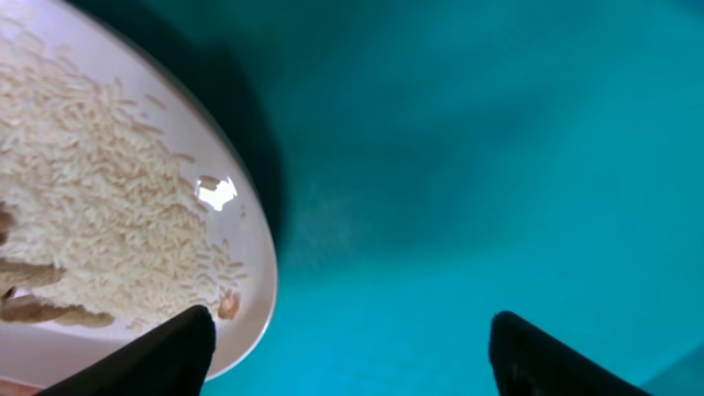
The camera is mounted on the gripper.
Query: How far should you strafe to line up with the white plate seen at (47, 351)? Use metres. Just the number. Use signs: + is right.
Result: -0.150
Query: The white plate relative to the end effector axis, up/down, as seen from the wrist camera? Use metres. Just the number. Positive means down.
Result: 0.073
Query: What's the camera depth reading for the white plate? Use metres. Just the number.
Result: 0.176
